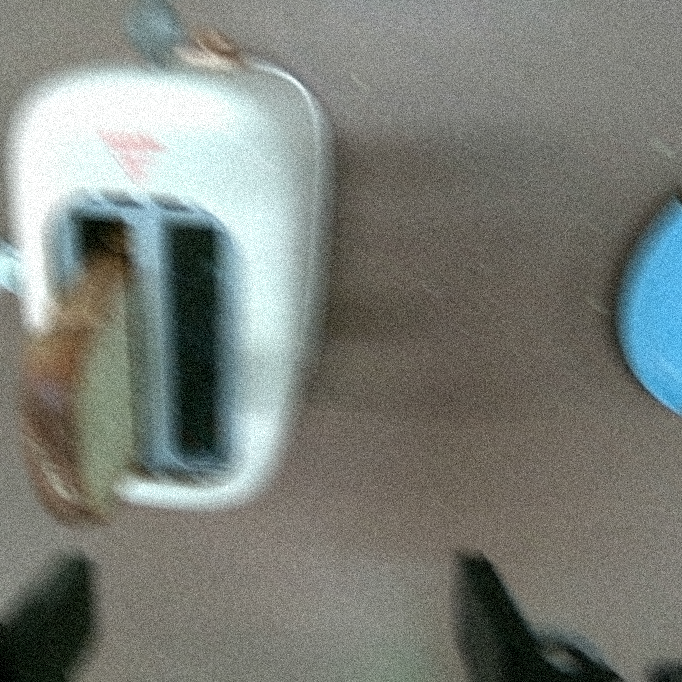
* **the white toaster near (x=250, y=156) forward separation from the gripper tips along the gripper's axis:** 4.0 in
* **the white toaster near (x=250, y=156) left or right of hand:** left
